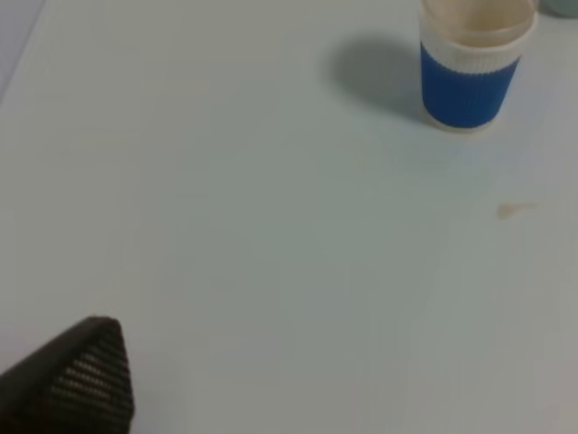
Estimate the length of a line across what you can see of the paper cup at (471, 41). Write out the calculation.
Physical size: about 6.7 cm
Edge pixels: (421, 41), (527, 41)
Size in the image = 527 - 421 = 106 px
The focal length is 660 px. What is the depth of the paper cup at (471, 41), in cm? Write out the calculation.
Depth = focal length * physical size / size in the image = 660 * 6.7 / 106 = 41.7 cm
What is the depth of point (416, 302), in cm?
38.9
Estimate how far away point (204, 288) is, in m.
0.40
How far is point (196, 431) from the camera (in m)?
0.34
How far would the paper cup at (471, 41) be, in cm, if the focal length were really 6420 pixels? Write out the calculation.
Depth = focal length * physical size / size in the image = 6420 * 6.7 / 106 = 405.8 cm
